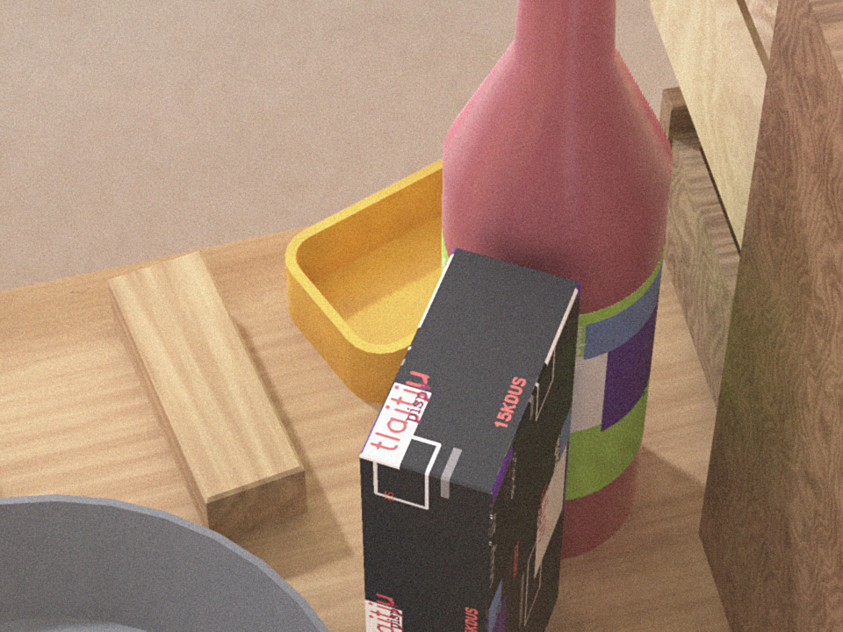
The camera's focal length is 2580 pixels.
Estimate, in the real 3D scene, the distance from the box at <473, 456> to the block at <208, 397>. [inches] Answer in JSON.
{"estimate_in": 9.2}
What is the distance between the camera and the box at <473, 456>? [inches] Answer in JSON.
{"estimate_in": 30.3}
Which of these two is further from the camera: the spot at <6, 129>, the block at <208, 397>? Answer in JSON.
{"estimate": "spot at <6, 129>"}
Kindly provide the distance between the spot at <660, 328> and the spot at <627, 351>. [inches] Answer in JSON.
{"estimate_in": 6.2}
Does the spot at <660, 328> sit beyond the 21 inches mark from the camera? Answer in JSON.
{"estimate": true}
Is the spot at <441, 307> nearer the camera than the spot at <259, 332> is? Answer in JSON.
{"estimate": true}
